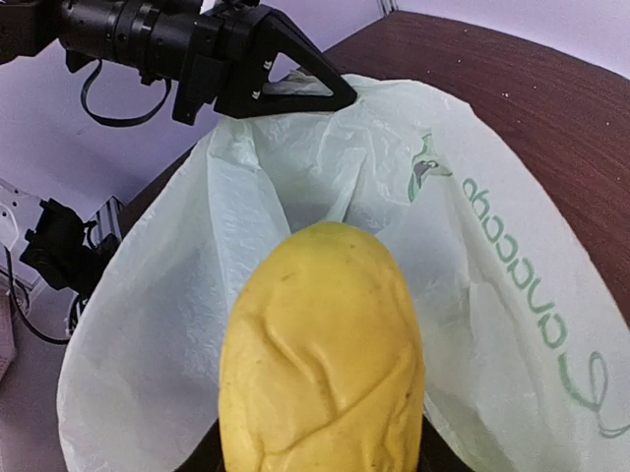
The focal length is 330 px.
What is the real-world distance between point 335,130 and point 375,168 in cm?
3.8

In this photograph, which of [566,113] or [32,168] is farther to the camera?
[32,168]

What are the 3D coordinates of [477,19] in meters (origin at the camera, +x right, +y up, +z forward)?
(0.295, 0.401, 0.486)

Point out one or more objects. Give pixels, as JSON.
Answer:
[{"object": "bag", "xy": [472, 256]}]

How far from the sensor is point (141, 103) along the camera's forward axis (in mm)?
472

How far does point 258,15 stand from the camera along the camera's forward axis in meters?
0.158

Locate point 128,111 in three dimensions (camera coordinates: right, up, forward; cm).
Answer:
(-31.8, 20.3, 46.6)

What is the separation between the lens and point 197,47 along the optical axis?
14.4 centimetres

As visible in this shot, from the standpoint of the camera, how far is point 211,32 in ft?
0.458

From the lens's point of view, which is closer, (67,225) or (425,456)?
(425,456)

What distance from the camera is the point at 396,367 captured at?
2.50 inches

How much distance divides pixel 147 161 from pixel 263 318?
577 millimetres

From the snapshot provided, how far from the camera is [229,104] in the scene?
7.43 inches

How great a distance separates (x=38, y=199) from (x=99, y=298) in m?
0.292

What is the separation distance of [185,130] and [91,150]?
177 mm

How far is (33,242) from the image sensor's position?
275 millimetres

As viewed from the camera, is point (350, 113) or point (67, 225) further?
point (67, 225)

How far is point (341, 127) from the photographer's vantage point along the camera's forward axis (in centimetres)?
21.0
